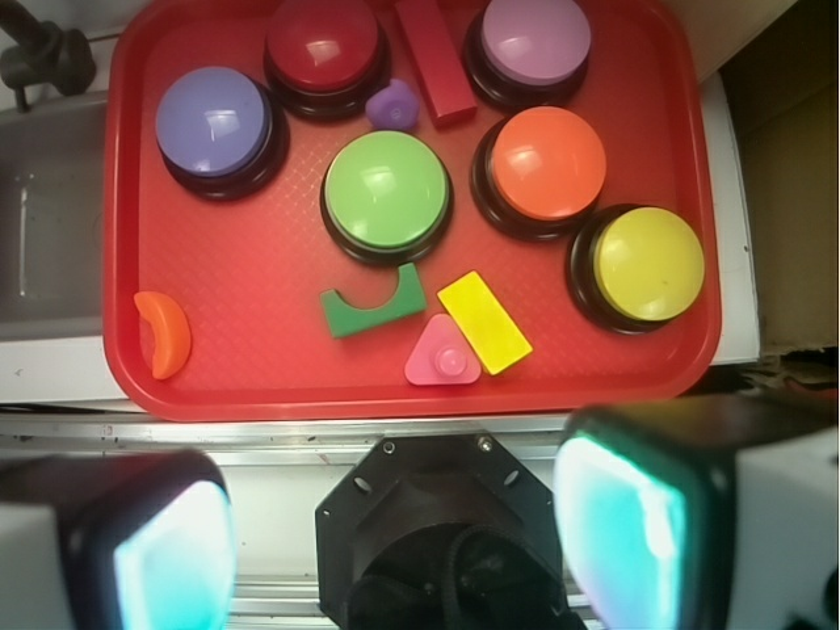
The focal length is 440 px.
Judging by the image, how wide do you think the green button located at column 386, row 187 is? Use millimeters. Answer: 72 millimeters
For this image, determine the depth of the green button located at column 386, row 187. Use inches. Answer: 10.1 inches
